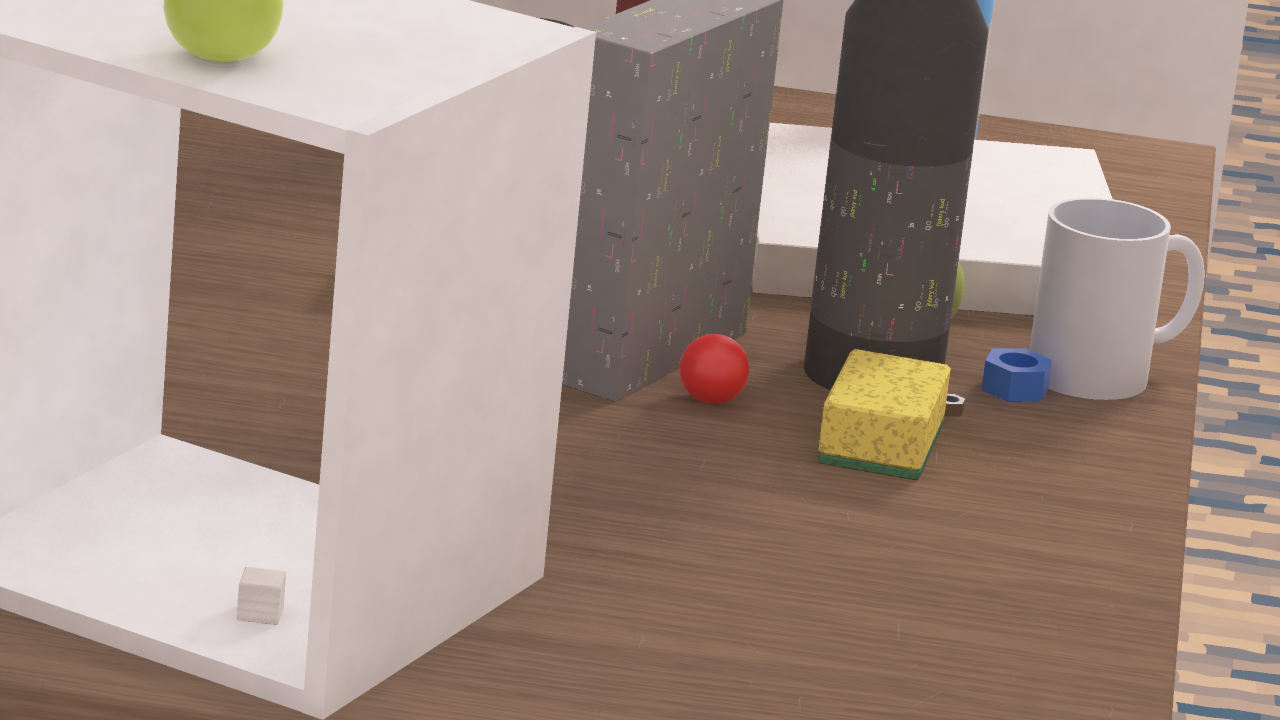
Of the sponge near column 884, row 414 and the spot at column 405, row 480, the one farther from the camera is the sponge near column 884, row 414.
When the cube near column 261, row 595 and the nut near column 1016, row 375 are compared by distance to the camera, the closer is the cube.
The distance separating the box near column 669, row 186 and the nut near column 1016, row 375 is roughly 0.8 ft.
